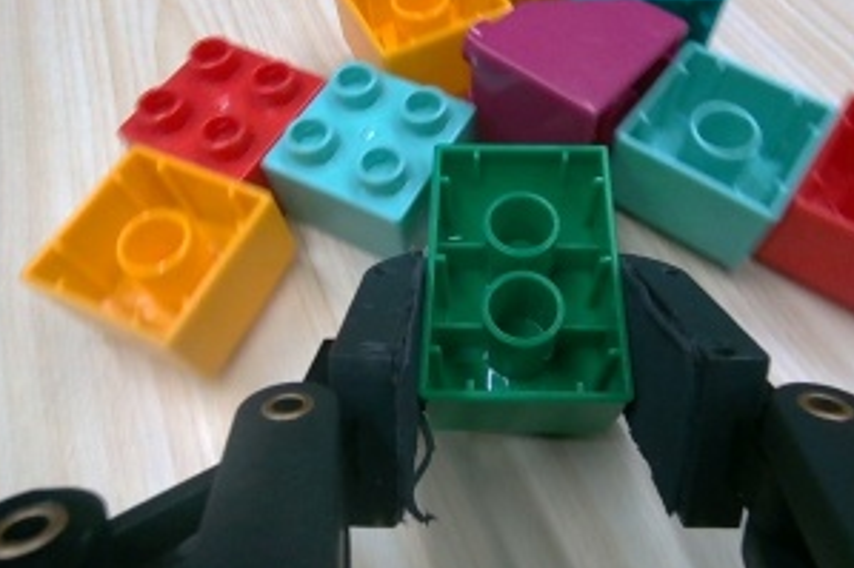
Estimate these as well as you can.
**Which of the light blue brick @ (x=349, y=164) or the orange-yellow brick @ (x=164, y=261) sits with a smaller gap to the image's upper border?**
The light blue brick.

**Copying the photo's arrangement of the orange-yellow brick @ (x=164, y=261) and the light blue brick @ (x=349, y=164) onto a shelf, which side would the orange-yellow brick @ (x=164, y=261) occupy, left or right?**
Left.

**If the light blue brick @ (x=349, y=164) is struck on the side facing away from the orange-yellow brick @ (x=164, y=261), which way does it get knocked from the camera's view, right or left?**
Left.

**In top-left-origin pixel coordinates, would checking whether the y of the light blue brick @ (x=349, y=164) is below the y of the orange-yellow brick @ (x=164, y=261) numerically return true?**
Yes.

